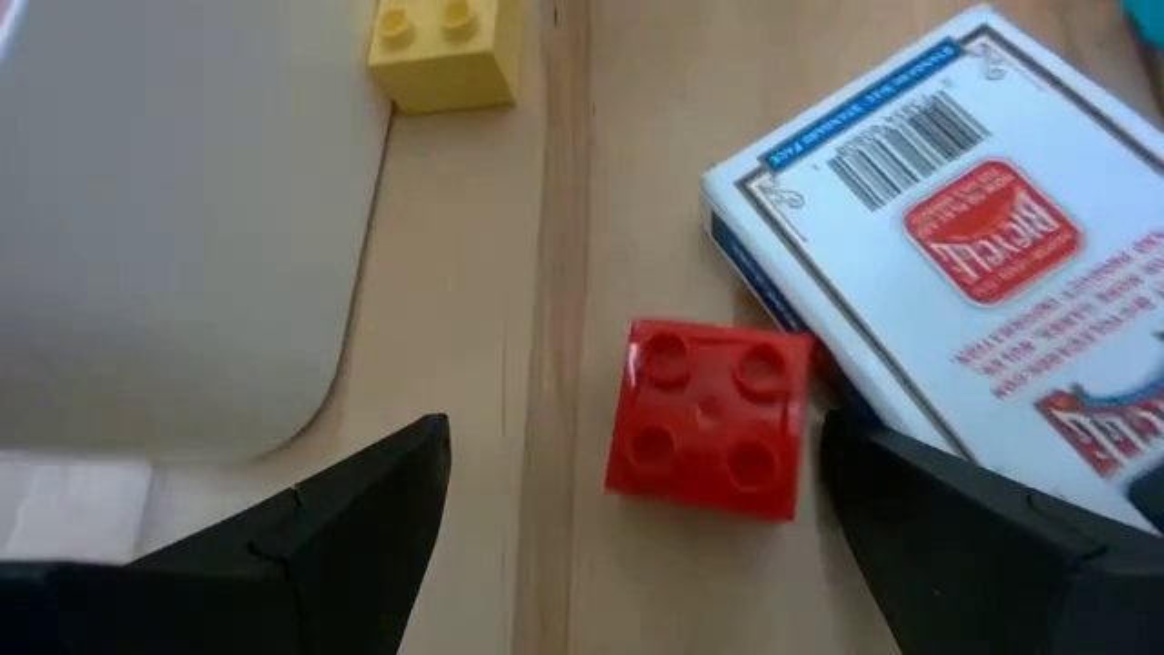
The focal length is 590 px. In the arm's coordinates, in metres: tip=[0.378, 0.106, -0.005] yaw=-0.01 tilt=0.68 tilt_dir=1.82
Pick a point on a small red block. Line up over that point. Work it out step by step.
Small red block: pixel (708, 419)
Spot straight below the gripper: (641, 435)
Error right in the image: about 0.012 m
Error up in the image: about 0.001 m
Image right, in the arm's axes = (cos(yaw), sin(yaw)) = (cos(-0.01), sin(-0.01)) = (1.000, -0.010)
Image up, in the arm's axes = (-sin(yaw), cos(yaw)) = (0.010, 1.000)
Move = error right * image right + error up * image up = 0.012 * (1.000, -0.010) + 0.001 * (0.010, 1.000) = (0.012, 0.001) m
Target = tip + move = (0.378, 0.106) + (0.012, 0.001) = (0.390, 0.107) m
Length of the move = sqrt(0.012^2 + 0.001^2) = 0.012 m
Lined up before the move (within 0.02 m)? 0.012 < 0.02, so yes
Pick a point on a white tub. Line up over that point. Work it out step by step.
White tub: pixel (164, 201)
Spot straight below the gripper: (641, 435)
Error right in the image: about -0.070 m
Error up in the image: about 0.033 m
Image right, in the arm's axes = (cos(yaw), sin(yaw)) = (cos(-0.01), sin(-0.01)) = (1.000, -0.010)
Image up, in the arm's axes = (-sin(yaw), cos(yaw)) = (0.010, 1.000)
Move = error right * image right + error up * image up = -0.070 * (1.000, -0.010) + 0.033 * (0.010, 1.000) = (-0.070, 0.034) m
Target = tip + move = (0.378, 0.106) + (-0.070, 0.034) = (0.308, 0.140) m
Length of the move = sqrt((-0.070)^2 + 0.034^2) = 0.078 m
Lined up before the move (within 0.02 m)? 0.078 >= 0.02, so no
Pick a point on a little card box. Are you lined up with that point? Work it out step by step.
Little card box: pixel (946, 237)
Spot straight below the gripper: (641, 435)
Error right in the image: about 0.056 m
Error up in the image: about 0.032 m
Image right, in the arm's axes = (cos(yaw), sin(yaw)) = (cos(-0.01), sin(-0.01)) = (1.000, -0.010)
Image up, in the arm's axes = (-sin(yaw), cos(yaw)) = (0.010, 1.000)
Move = error right * image right + error up * image up = 0.056 * (1.000, -0.010) + 0.032 * (0.010, 1.000) = (0.056, 0.031) m
Target = tip + move = (0.378, 0.106) + (0.056, 0.031) = (0.434, 0.137) m
Length of the move = sqrt(0.056^2 + 0.031^2) = 0.064 m
Lined up (within 0.02 m)? 0.064 >= 0.02, so no
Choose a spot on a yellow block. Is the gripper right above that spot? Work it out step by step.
Yellow block: pixel (446, 42)
Spot straight below the gripper: (641, 435)
Error right in the image: about -0.043 m
Error up in the image: about 0.093 m
Image right, in the arm's axes = (cos(yaw), sin(yaw)) = (cos(-0.01), sin(-0.01)) = (1.000, -0.010)
Image up, in the arm's axes = (-sin(yaw), cos(yaw)) = (0.010, 1.000)
Move = error right * image right + error up * image up = -0.043 * (1.000, -0.010) + 0.093 * (0.010, 1.000) = (-0.042, 0.093) m
Target = tip + move = (0.378, 0.106) + (-0.042, 0.093) = (0.336, 0.199) m
Length of the move = sqrt((-0.042)^2 + 0.093^2) = 0.102 m
Lined up (within 0.02 m)? 0.102 >= 0.02, so no
